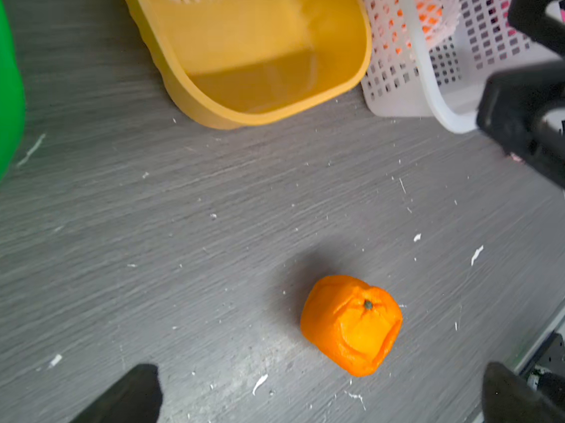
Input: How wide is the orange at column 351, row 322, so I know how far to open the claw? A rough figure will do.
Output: 7 cm
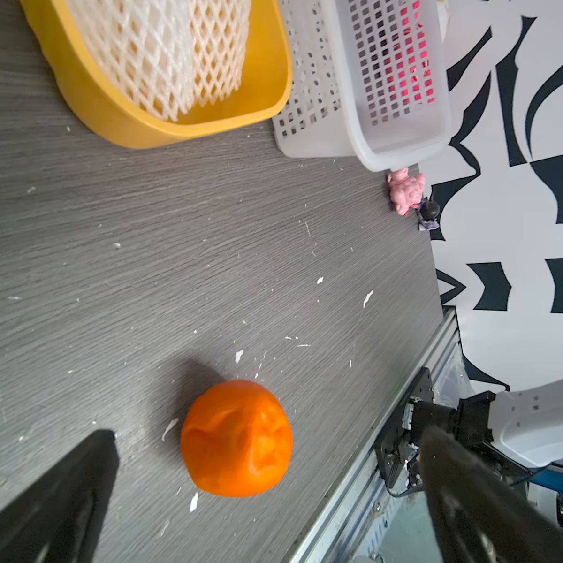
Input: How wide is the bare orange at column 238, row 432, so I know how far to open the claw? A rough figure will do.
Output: 8 cm
